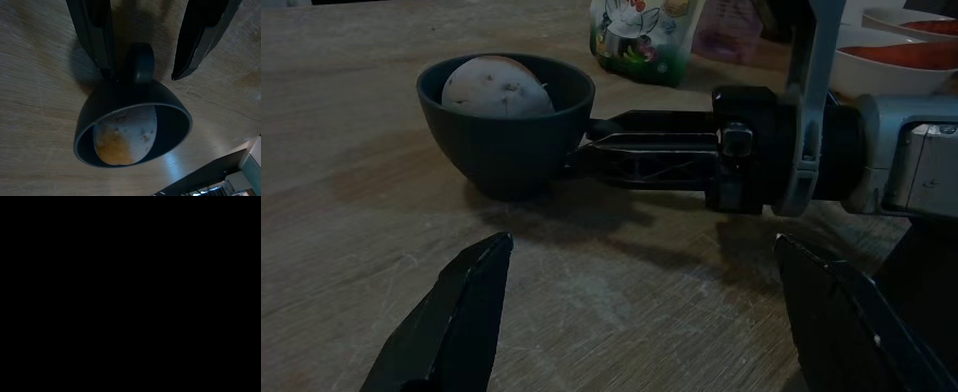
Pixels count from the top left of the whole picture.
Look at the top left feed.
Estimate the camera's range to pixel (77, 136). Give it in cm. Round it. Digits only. 10
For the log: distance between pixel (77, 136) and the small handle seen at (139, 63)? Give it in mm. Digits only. 60
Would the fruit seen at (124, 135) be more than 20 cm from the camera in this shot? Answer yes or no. no
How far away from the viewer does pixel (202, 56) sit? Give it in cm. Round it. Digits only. 8
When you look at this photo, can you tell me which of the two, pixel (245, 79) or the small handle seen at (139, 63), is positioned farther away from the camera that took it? pixel (245, 79)
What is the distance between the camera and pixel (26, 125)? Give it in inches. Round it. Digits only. 7
